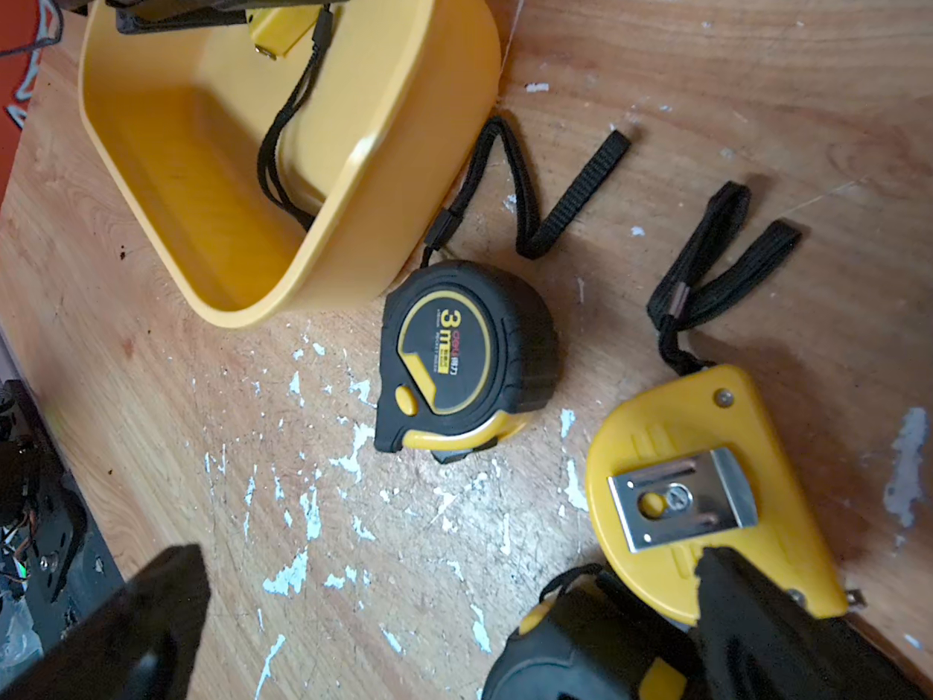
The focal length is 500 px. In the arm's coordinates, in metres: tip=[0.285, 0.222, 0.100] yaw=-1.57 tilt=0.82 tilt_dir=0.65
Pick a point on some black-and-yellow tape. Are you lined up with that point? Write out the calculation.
Black-and-yellow tape: pixel (467, 360)
Where the gripper would land, going straight down: (581, 505)
Gap right in the picture ≈ -0.032 m
Gap up in the picture ≈ 0.040 m
Picture right, in the arm's axes = (cos(yaw), sin(yaw)) = (cos(-1.57), sin(-1.57)) = (0.001, -1.000)
Picture up, in the arm's axes = (-sin(yaw), cos(yaw)) = (1.000, 0.001)
Move = gap right × picture right + gap up × picture up = -0.032 × (0.001, -1.000) + 0.040 × (1.000, 0.001) = (0.040, 0.032) m
New position = tip + move = (0.285, 0.222) + (0.040, 0.032) = (0.325, 0.254) m
Length of the move = √(0.040² + 0.032²) = 0.051 m
Lined up (within 0.02 m)? 0.051 ≥ 0.02, so no
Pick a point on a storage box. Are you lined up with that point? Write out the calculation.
Storage box: pixel (424, 126)
Where the gripper would land, going straight down: (581, 505)
Gap right in the picture ≈ -0.044 m
Gap up in the picture ≈ 0.114 m
Picture right, in the arm's axes = (cos(yaw), sin(yaw)) = (cos(-1.57), sin(-1.57)) = (0.001, -1.000)
Picture up, in the arm's axes = (-sin(yaw), cos(yaw)) = (1.000, 0.001)
Move = gap right × picture right + gap up × picture up = -0.044 × (0.001, -1.000) + 0.114 × (1.000, 0.001) = (0.114, 0.044) m
New position = tip + move = (0.285, 0.222) + (0.114, 0.044) = (0.399, 0.266) m
Length of the move = √(0.114² + 0.044²) = 0.122 m
Lined up (within 0.02 m)? 0.122 ≥ 0.02, so no
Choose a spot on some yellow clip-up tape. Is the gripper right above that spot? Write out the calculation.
Yellow clip-up tape: pixel (686, 460)
Where the gripper would land, going straight down: (581, 505)
Gap right in the picture ≈ 0.030 m
Gap up in the picture ≈ 0.015 m
Picture right, in the arm's axes = (cos(yaw), sin(yaw)) = (cos(-1.57), sin(-1.57)) = (0.001, -1.000)
Picture up, in the arm's axes = (-sin(yaw), cos(yaw)) = (1.000, 0.001)
Move = gap right × picture right + gap up × picture up = 0.030 × (0.001, -1.000) + 0.015 × (1.000, 0.001) = (0.015, -0.030) m
New position = tip + move = (0.285, 0.222) + (0.015, -0.030) = (0.300, 0.192) m
Length of the move = √(0.015² + (-0.030)²) = 0.034 m
Lined up (within 0.02 m)? 0.034 ≥ 0.02, so no
